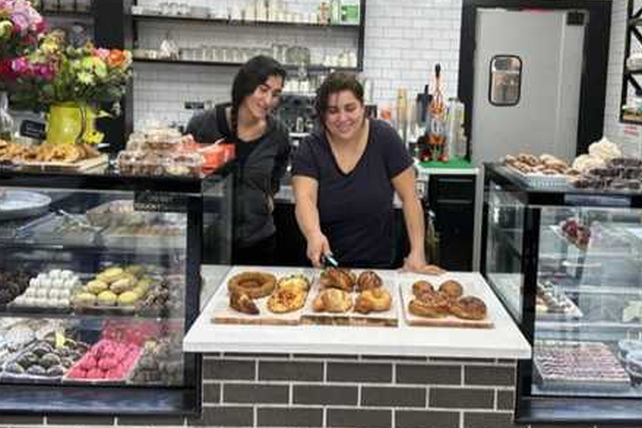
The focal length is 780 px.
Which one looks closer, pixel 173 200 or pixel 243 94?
pixel 173 200

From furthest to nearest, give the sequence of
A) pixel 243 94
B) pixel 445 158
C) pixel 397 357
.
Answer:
pixel 445 158
pixel 243 94
pixel 397 357

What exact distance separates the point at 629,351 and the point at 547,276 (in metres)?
0.42

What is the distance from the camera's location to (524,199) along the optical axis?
99.7 inches

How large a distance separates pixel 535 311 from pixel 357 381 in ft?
2.10

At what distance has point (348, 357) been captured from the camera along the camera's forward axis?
2.43 meters

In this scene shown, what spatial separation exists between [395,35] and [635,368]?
5.64 metres

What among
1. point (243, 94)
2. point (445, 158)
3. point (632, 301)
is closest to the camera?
point (632, 301)

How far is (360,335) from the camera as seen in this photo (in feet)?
8.07

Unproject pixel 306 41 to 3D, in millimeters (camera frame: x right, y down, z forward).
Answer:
(-145, -1697, 7712)

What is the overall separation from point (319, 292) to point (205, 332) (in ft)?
1.55

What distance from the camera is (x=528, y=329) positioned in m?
2.55

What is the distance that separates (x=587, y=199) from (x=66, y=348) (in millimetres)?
1830

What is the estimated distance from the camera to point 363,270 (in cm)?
304

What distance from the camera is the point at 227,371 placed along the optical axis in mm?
2451

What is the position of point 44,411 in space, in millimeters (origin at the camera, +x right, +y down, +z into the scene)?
(-867, 619, 2448)

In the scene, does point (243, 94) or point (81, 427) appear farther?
point (243, 94)

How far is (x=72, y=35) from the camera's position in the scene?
7.37 m

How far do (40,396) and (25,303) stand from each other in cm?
34

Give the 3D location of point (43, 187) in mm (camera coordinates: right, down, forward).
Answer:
(-875, -83, 2457)

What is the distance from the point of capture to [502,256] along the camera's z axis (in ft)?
9.71

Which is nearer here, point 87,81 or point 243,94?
point 87,81

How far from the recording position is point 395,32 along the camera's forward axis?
7.87 metres
